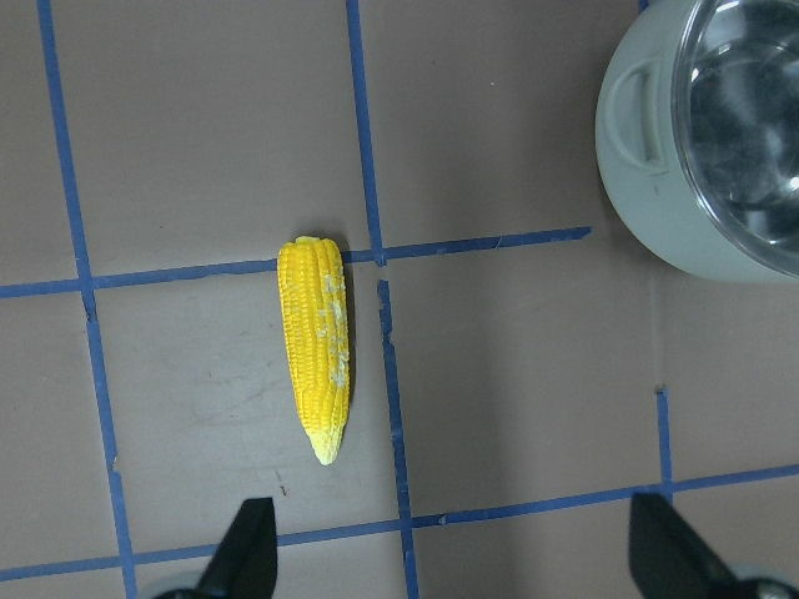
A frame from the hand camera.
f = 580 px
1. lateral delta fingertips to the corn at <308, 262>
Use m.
Left by 0.085m
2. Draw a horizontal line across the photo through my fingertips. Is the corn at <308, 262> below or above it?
Above
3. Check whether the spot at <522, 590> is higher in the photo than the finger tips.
No
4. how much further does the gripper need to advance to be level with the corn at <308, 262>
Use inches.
11.6in
